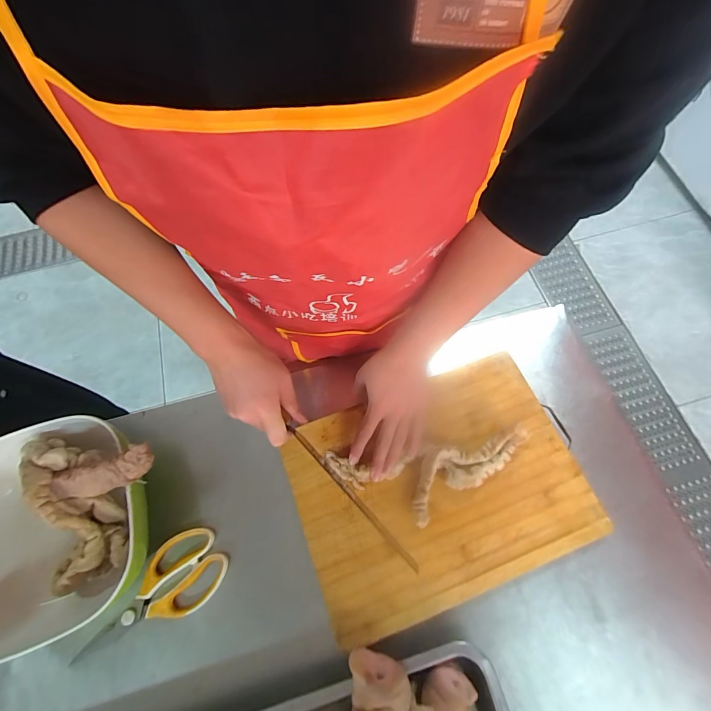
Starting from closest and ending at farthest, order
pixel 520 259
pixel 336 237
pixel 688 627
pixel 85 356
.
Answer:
pixel 336 237 → pixel 520 259 → pixel 688 627 → pixel 85 356

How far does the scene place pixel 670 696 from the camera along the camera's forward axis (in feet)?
1.33

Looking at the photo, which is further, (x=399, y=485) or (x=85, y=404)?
(x=85, y=404)

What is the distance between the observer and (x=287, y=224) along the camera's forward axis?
196mm

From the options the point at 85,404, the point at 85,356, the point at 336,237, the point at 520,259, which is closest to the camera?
the point at 336,237

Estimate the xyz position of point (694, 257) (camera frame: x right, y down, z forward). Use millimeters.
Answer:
(1540, -444, 1620)

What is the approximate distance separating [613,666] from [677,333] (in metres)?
1.50

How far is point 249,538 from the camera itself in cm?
51.3

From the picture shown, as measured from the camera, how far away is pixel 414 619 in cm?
43.0

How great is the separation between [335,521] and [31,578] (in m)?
0.41

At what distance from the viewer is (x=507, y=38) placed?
0.497 ft

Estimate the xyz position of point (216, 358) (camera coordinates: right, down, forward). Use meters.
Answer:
(-0.150, 0.004, 0.388)

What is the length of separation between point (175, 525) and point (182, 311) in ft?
1.05

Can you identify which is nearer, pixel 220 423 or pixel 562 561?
pixel 562 561

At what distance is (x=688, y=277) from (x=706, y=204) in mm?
352

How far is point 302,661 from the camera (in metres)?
0.46

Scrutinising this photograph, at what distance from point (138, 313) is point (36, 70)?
63.20 inches

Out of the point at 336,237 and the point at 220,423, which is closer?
the point at 336,237

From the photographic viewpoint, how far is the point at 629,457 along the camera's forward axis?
51.0 cm

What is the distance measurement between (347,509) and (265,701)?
9.65 inches

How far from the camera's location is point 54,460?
0.44 meters

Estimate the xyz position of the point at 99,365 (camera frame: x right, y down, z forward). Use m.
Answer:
(-1.026, 0.043, 1.453)

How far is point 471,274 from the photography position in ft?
1.24
